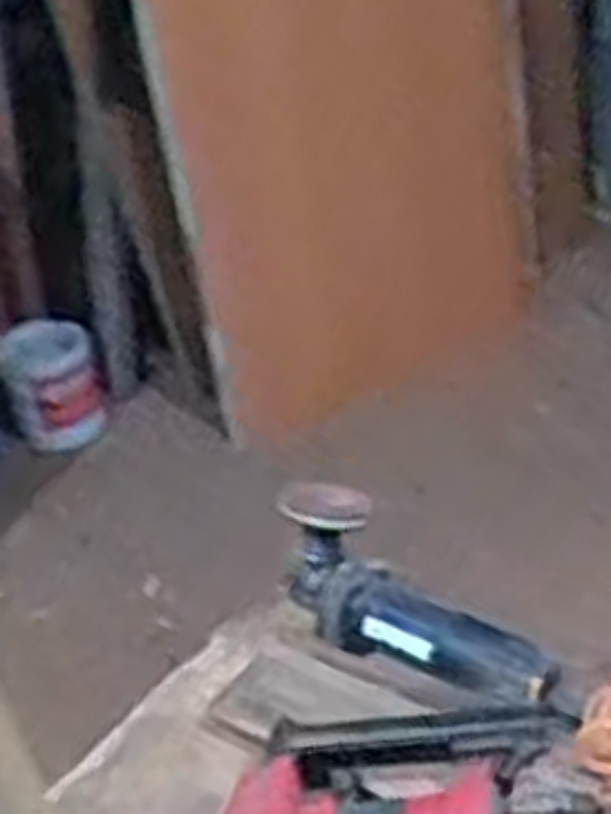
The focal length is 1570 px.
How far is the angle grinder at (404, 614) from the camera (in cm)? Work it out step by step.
Endpoints: (307, 484), (568, 711)
Physical span ≈ 28.0 cm
Span in the image = √((568 − 307)² + (711 − 484)²) = 346 px
Depth = focal length × physical span / span in the image = 1570 × 28.0 / 346 = 127.1 cm
